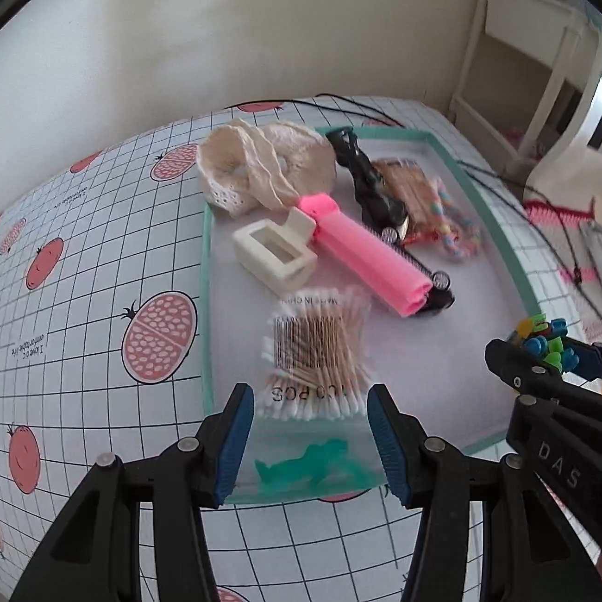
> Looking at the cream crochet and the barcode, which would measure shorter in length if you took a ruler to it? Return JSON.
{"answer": "barcode"}
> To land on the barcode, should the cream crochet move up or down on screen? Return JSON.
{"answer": "down"}
